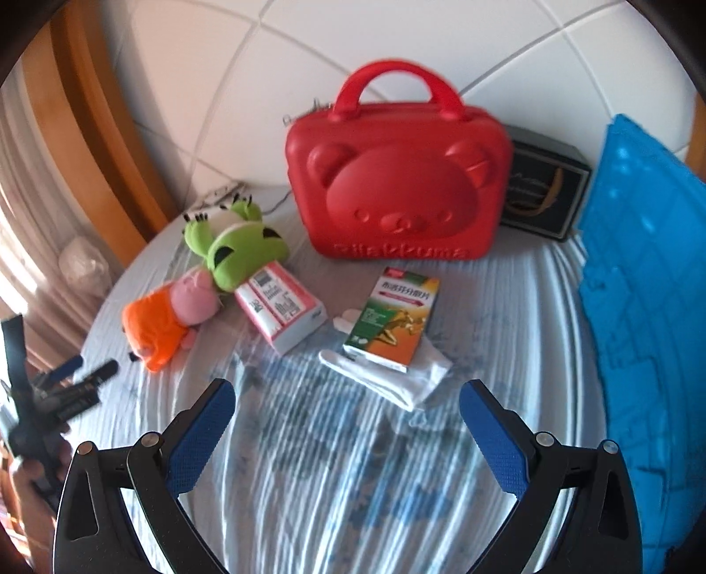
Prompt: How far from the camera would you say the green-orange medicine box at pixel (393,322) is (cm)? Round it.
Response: Approximately 32 centimeters.

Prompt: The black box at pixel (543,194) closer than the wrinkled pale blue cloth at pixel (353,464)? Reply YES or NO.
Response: NO

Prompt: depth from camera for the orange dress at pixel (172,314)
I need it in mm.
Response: It's about 336 millimeters away.

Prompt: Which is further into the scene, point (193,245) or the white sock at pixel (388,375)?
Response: Point (193,245) is more distant.

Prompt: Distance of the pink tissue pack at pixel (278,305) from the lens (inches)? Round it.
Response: 13 inches from the camera.

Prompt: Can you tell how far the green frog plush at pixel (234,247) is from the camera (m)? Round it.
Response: Somewhere near 0.35 meters.

